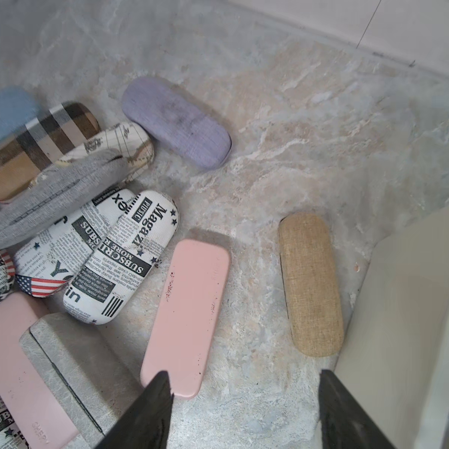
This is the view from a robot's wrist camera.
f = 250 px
Question for the scene: gripper goes 36 centimetres ahead in its facing direction — is the pink case at pixel (188, 309) still beyond it?
Nope

How far to the left or right of where the gripper is pointing is the pink case at pixel (188, 309), in cm? Leave out the unit. Use signs: + is left.
6.4

